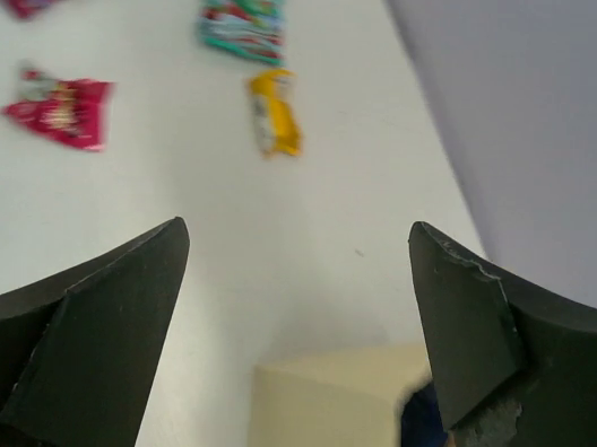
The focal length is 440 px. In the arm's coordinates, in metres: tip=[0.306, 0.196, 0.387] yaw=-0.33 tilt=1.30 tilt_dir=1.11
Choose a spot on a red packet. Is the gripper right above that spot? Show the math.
Red packet: pixel (61, 111)
Going straight down, the gripper lands at: (159, 317)
Gap right in the image ≈ -0.130 m
Gap up in the image ≈ 0.205 m
Image right, in the arm's axes = (cos(yaw), sin(yaw)) = (cos(-0.33), sin(-0.33)) = (0.946, -0.324)
Image up, in the arm's axes = (-sin(yaw), cos(yaw)) = (0.324, 0.946)
Move = gap right × image right + gap up × image up = -0.130 × (0.946, -0.324) + 0.205 × (0.324, 0.946) = (-0.057, 0.236) m
Target = tip + move = (0.306, 0.196) + (-0.057, 0.236) = (0.249, 0.432) m
Length of the move = √((-0.057)² + 0.236²) = 0.243 m
Lined up (within 0.02 m)? 0.243 ≥ 0.02, so no
